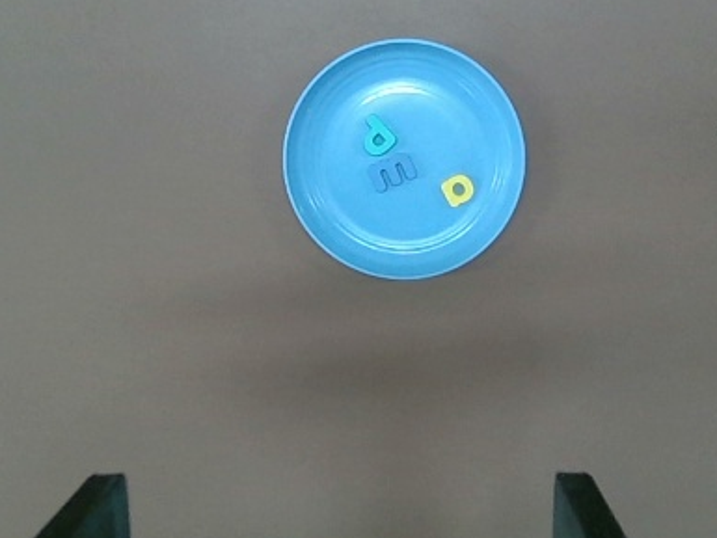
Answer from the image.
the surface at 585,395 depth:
652 mm
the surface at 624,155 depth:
596 mm
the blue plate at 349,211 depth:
614 mm
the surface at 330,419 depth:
671 mm
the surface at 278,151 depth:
611 mm
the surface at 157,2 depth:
584 mm
